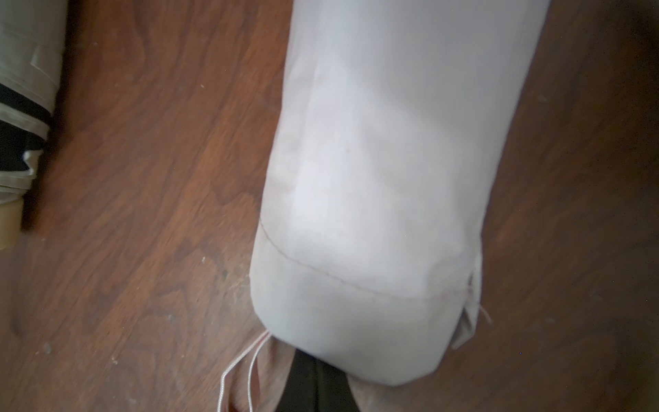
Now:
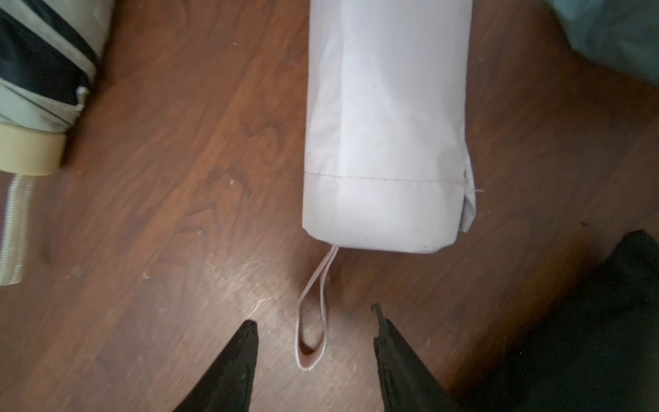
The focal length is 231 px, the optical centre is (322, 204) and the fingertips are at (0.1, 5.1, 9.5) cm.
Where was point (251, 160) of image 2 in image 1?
[225, 233]
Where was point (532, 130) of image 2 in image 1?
[626, 205]
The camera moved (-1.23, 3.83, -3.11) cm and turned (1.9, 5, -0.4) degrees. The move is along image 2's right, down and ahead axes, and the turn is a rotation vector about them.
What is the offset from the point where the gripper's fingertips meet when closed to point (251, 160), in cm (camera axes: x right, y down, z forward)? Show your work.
Match in image 1: (225, 233)
Lens distortion: small
Corrected for the turn = (225, 233) rotated by (-1.9, -5, 0.4) degrees = (200, 241)
Parallax in y = 241 − 160 = 81 px
Pixels from centre = 241 − 204 = 37 px
Depth = (focal length × move down − pixels from centre × move ahead) ÷ parallax = (231 × 3.83 − 37 × (-3.11)) ÷ 81 = (884.73 − (-115.07)) ÷ 81 = 999.8 ÷ 81 = 12.3 cm
Right of the camera = (x − centre x) × depth ÷ focal length = (251 − 322) × 12.3 ÷ 231 = -3.8 cm
Down from the camera = (y − centre y) × depth ÷ focal length = (160 − 204) × 12.3 ÷ 231 = -2.3 cm
Offset = (right, down, depth) − fingertips = (-3.8, -2.3, 12.3) − (0.1, 5.1, 9.5) = (-3.9, -7.4, 2.8) cm
Between the fingers? no
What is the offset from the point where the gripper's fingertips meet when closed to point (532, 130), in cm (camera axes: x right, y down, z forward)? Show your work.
Match in image 1: (626, 205)
Lens distortion: small
Corrected for the turn = (626, 205) rotated by (-1.9, -5, 0.4) degrees = (577, 214)
Parallax in y = 214 − 130 = 84 px
Pixels from centre = 214 − 204 = 10 px
Depth = (focal length × move down − pixels from centre × move ahead) ÷ parallax = (231 × 3.83 − 10 × (-3.11)) ÷ 84 = (884.73 − (-31.1)) ÷ 84 = 915.83 ÷ 84 = 10.9 cm
Right of the camera ≈ 10.0 cm
Down from the camera ≈ -3.2 cm
Offset = (right, down, depth) − fingertips = (10.0, -3.2, 10.9) − (0.1, 5.1, 9.5) = (9.9, -8.3, 1.4) cm
Between the fingers? no
